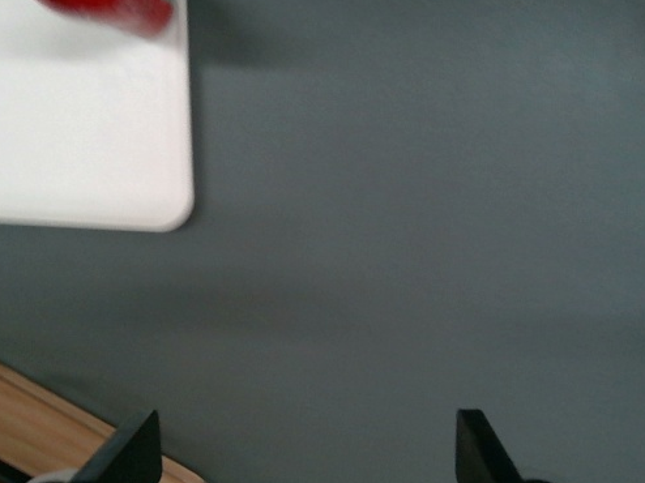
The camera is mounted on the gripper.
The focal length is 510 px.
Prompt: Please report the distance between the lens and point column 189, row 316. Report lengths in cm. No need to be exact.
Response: Roughly 49 centimeters from the viewpoint.

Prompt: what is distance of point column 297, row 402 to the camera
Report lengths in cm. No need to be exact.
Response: 50 centimeters, roughly.

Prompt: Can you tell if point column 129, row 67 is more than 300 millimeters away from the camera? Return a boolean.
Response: True

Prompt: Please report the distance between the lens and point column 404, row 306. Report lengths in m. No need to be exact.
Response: Somewhere near 0.47 meters.

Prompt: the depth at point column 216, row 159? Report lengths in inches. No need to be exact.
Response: Point column 216, row 159 sits about 17 inches away.

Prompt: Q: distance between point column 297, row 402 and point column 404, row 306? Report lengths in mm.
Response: Close to 149 millimeters.

